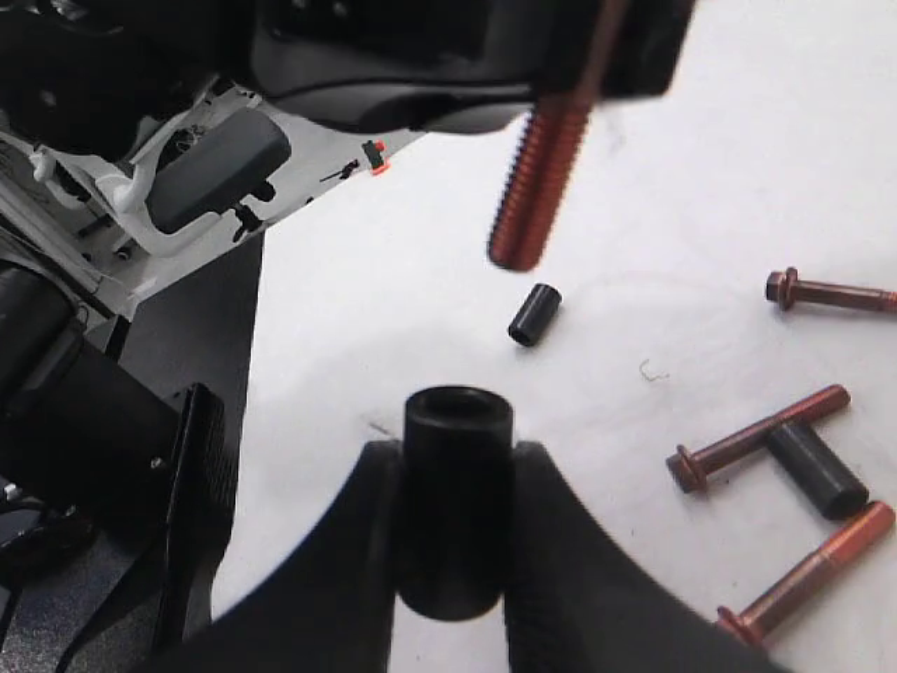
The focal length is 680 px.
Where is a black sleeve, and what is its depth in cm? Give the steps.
Pixel: (454, 492)
Edge pixels: (448, 621), (462, 386)
Span in the image = √((462 − 448)² + (621 − 386)²) = 235 px
Actual span ≈ 3.7 cm
Distance = focal length × actual span ÷ span in the image = 680 × 3.7 ÷ 235 = 10.7 cm
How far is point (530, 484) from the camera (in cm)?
10.0
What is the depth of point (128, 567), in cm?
40.8
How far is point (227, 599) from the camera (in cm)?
36.1
